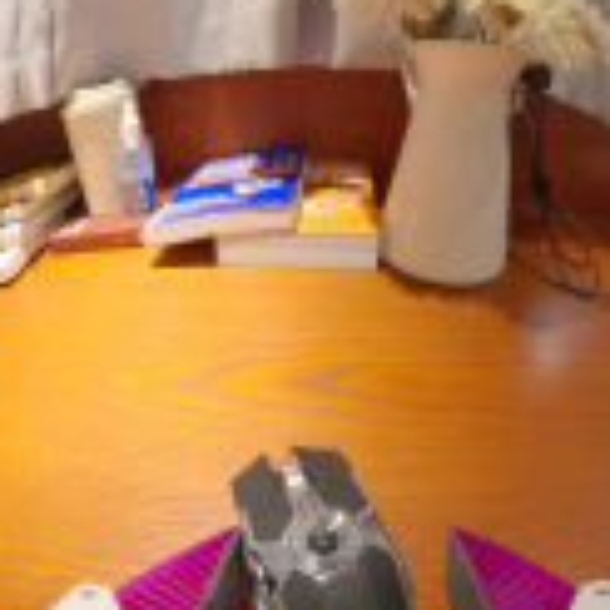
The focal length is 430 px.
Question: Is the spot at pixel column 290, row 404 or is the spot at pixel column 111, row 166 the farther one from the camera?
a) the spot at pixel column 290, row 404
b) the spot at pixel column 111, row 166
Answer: b

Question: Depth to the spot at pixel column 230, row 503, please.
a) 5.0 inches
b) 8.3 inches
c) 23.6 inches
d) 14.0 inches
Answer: b

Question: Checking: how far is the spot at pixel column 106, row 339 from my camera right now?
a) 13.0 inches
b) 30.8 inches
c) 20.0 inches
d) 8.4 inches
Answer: a

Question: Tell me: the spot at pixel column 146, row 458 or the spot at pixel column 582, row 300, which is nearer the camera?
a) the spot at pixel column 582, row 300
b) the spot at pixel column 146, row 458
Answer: b

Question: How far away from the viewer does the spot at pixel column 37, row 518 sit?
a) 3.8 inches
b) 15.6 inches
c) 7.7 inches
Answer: c

